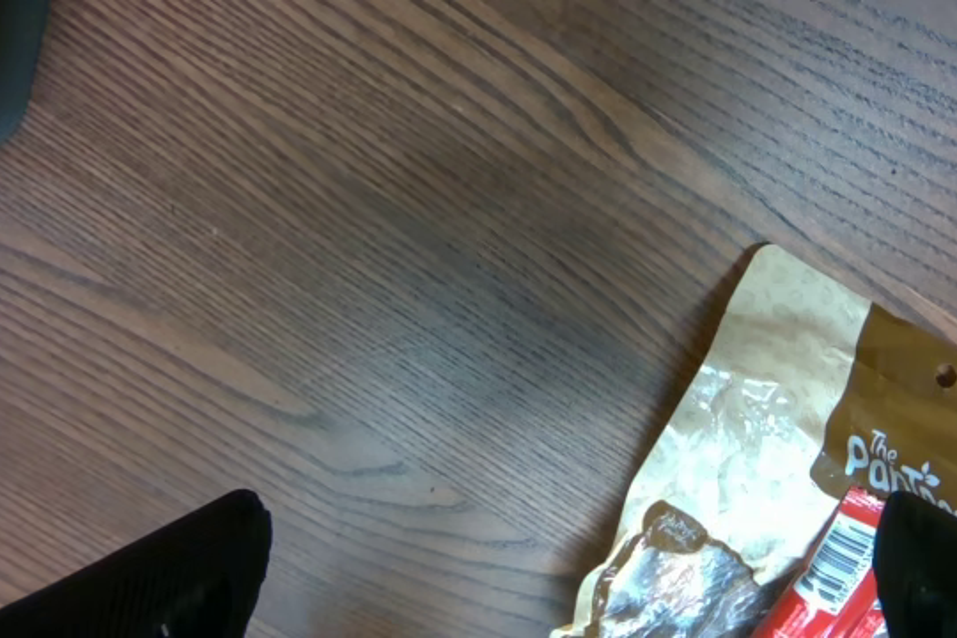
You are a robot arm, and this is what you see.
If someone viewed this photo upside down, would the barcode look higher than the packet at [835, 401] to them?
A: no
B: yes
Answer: B
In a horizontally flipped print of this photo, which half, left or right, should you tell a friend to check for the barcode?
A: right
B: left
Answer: B
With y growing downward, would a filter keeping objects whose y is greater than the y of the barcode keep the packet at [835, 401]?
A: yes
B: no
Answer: B
